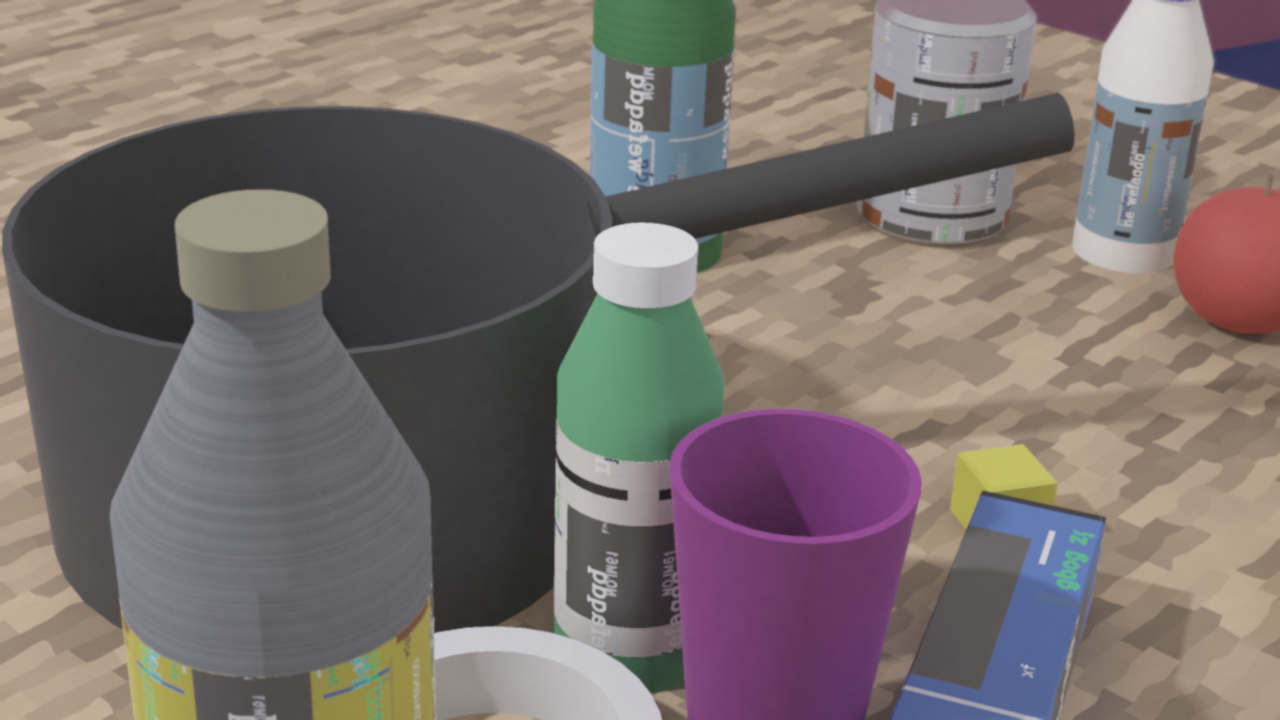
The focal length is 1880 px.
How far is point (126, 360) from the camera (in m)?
0.554
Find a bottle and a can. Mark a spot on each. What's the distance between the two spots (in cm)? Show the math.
Bottle: pixel (625, 449), depth ≈ 55.1 cm
Can: pixel (938, 82), depth ≈ 85.2 cm
Offset across the image ≈ 20.6 cm
Depth offset = 85.2 - 55.1 = 30.1 cm
Straight-line distance = sqrt(offset across the image^2 + depth offset^2) = sqrt(20.6^2 + 30.1^2) = 36.5 cm
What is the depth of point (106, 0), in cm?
117.6
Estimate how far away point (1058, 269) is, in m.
0.878
